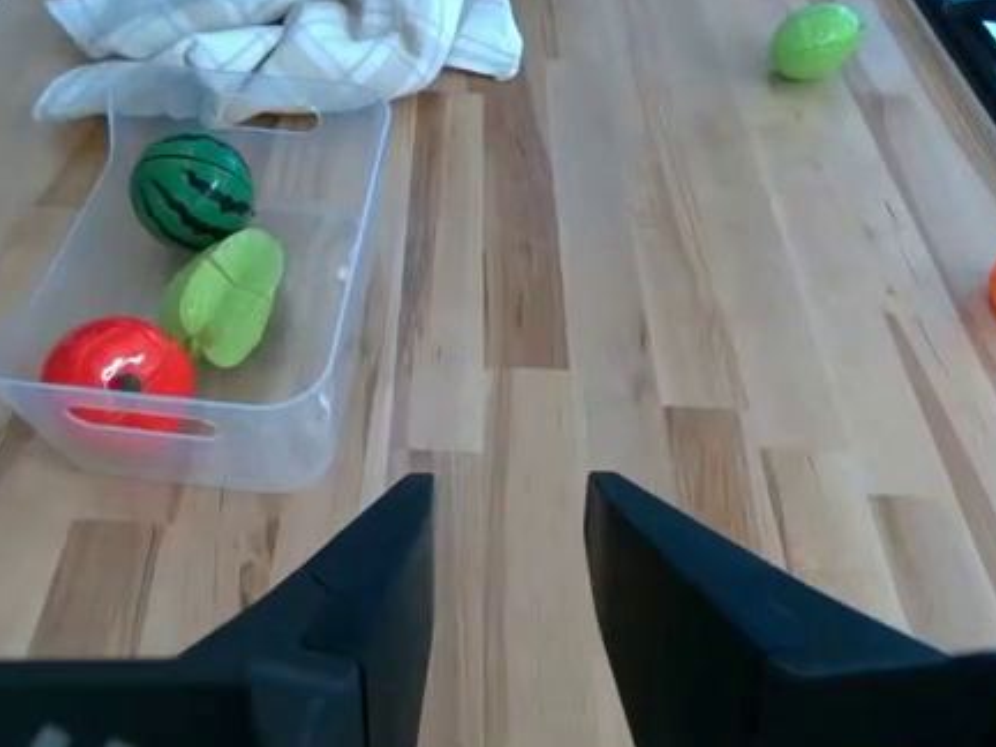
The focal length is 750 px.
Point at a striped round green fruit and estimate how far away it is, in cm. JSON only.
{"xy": [817, 38], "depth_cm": 50.8}
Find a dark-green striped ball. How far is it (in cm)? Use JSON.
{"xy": [192, 190], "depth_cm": 36.2}
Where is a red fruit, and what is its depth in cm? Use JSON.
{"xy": [116, 353], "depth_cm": 30.0}
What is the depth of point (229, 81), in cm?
42.2
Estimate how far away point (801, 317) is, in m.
0.41
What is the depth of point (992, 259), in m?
0.44
